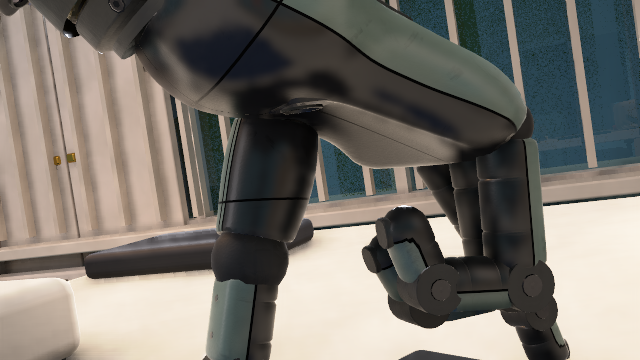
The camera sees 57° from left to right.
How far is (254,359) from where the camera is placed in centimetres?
16.4

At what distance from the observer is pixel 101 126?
303.7cm

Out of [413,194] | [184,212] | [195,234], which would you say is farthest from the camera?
[184,212]

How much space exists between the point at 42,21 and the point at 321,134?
3383mm

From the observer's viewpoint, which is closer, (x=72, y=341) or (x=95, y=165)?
(x=72, y=341)

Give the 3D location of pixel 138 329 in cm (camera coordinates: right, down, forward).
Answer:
(-12.5, 10.3, 40.7)

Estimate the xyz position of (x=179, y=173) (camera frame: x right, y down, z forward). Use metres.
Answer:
(-0.694, -0.032, 2.928)

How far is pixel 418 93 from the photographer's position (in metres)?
0.149

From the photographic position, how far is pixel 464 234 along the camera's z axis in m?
0.190

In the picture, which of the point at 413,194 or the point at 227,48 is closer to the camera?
the point at 227,48

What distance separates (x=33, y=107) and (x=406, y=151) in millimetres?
3409

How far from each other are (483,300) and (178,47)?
10.3 cm

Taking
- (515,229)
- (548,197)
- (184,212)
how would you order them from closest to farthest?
(515,229) < (548,197) < (184,212)

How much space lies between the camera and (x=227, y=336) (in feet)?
0.533

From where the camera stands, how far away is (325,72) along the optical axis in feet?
0.454

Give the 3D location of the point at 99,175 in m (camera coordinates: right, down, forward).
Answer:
(-1.140, -0.023, 3.067)

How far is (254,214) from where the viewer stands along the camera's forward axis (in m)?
0.166

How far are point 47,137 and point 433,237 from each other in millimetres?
3316

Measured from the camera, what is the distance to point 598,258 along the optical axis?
1.356ft

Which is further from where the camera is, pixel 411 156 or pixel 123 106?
pixel 123 106

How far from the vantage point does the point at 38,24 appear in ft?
10.272

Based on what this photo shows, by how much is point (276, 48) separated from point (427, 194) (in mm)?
2412

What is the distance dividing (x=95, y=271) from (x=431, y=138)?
594 mm
